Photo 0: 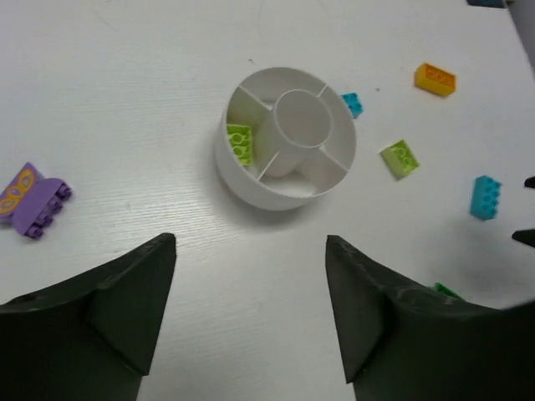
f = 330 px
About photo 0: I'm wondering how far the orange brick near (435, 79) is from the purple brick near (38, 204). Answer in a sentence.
Measured point to point, the purple brick near (38, 204) and the orange brick near (435, 79) are 58.2 cm apart.
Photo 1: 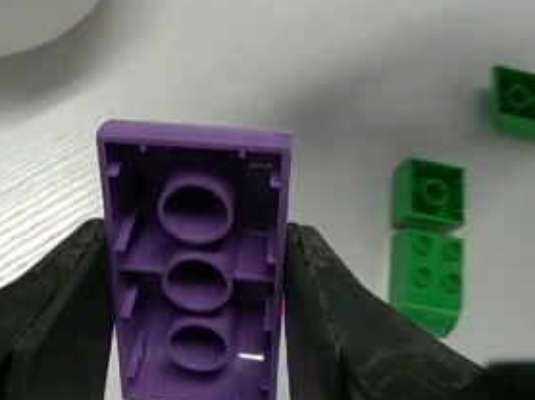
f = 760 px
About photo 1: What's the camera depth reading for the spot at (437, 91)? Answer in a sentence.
The depth at the spot at (437, 91) is 43.4 cm.
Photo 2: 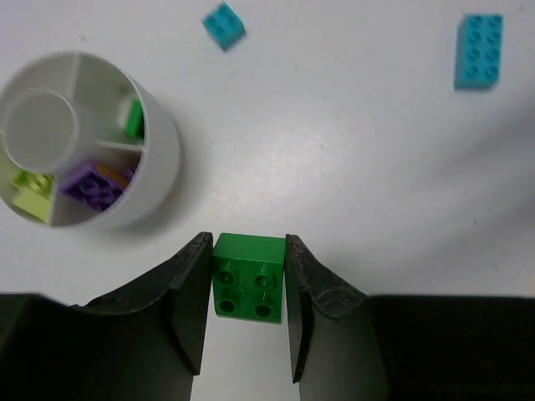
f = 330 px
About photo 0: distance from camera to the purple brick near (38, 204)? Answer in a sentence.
Looking through the camera, the purple brick near (38, 204) is about 31.3 cm away.
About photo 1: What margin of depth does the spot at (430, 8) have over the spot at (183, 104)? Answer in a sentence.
The front-to-back separation from the spot at (183, 104) back to the spot at (430, 8) is 6.4 cm.
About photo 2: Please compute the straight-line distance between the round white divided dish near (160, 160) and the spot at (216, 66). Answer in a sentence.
The straight-line distance between the round white divided dish near (160, 160) and the spot at (216, 66) is 13.7 cm.
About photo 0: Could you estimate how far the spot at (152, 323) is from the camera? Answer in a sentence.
The spot at (152, 323) appears at a camera distance of 12.1 cm.
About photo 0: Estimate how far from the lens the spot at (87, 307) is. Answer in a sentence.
The camera sees the spot at (87, 307) at a depth of 7.6 cm.
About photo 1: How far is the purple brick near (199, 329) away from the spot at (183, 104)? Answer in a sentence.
The direct distance between the purple brick near (199, 329) and the spot at (183, 104) works out to 24.6 cm.
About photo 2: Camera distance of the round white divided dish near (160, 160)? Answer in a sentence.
In camera coordinates, the round white divided dish near (160, 160) has a depth of 28.0 cm.
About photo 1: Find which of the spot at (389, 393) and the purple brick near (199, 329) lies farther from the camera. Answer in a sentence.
Between the purple brick near (199, 329) and the spot at (389, 393), the one that lies farther from the camera is the purple brick near (199, 329).
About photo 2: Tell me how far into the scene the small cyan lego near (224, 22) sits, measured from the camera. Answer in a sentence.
The depth of the small cyan lego near (224, 22) is 33.3 cm.
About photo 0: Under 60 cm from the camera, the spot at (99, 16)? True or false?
true
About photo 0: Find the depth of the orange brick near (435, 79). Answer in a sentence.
The orange brick near (435, 79) is at a depth of 53.0 cm.
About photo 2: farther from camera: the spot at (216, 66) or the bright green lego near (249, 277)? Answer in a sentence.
As for the spot at (216, 66) and the bright green lego near (249, 277), the farther away is the spot at (216, 66).
